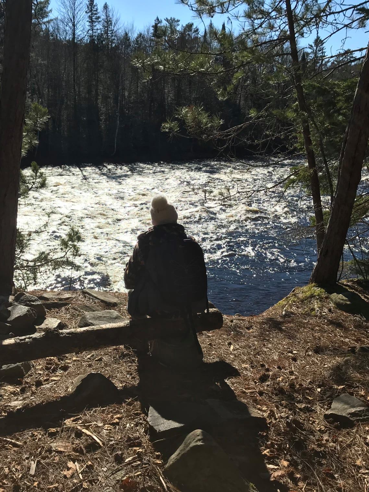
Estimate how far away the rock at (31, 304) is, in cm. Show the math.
Opposite edges: (16, 294), (45, 318)
True span ≈ 41.7 cm
Span in the image = √((45 − 16)² + (318 − 294)²) = 38 px
Focal length ≈ 430 px
Depth = focal length × true span ÷ span in the image = 430 × 41.7 ÷ 38 = 471.9 cm
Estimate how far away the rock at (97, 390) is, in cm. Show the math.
Opposite edges: (71, 391), (119, 391)
True span ≈ 37.9 cm
Span in the image = 119 − 71 = 48 px
Depth = focal length × true span ÷ span in the image = 430 × 37.9 ÷ 48 = 339.5 cm
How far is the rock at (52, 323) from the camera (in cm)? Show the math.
Opposite edges: (35, 327), (64, 324)
True span ≈ 30.6 cm
Span in the image = √((64 − 35)² + (327 − 324)²) = 29 px
Depth = focal length × true span ÷ span in the image = 430 × 30.6 ÷ 29 = 453.7 cm
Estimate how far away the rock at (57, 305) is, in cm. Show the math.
Opposite edges: (43, 305), (69, 303)
True span ≈ 35.3 cm
Span in the image = √((69 − 43)² + (305 − 303)²) = 26 px
Depth = focal length × true span ÷ span in the image = 430 × 35.3 ÷ 26 = 583.8 cm
